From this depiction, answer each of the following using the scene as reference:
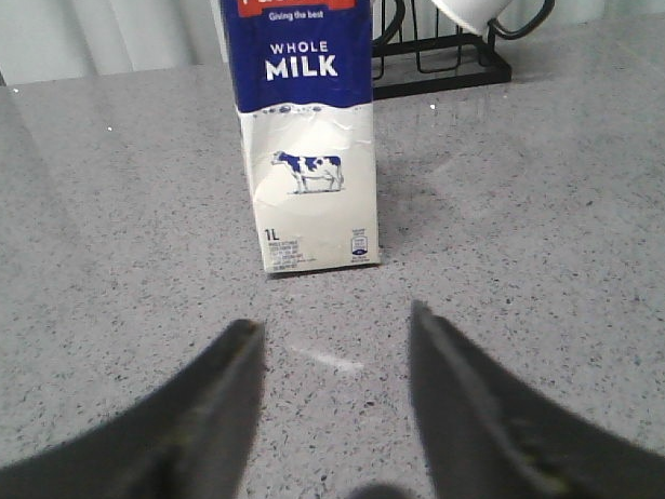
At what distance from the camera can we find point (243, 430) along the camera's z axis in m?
0.098

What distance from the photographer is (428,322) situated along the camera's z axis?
0.112 metres

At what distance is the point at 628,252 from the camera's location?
32.4cm

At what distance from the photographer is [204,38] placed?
26.83 inches

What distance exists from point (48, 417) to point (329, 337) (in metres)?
0.149

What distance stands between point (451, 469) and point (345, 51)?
0.209 meters

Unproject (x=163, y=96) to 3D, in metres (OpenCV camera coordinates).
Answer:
(-0.197, -0.179, 0.617)

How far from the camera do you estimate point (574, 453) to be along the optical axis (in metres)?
0.067

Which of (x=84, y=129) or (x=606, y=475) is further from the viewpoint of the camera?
(x=84, y=129)

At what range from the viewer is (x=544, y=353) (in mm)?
272

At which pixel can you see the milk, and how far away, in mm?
(305,135), 280 mm

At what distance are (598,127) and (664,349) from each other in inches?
9.60

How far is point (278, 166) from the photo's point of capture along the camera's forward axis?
0.952 feet

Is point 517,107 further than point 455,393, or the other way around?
point 517,107

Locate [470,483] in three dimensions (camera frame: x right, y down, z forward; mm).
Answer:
(21, 36, 83)

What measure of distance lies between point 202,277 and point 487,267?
0.182 meters

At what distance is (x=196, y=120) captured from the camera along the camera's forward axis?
0.553 m
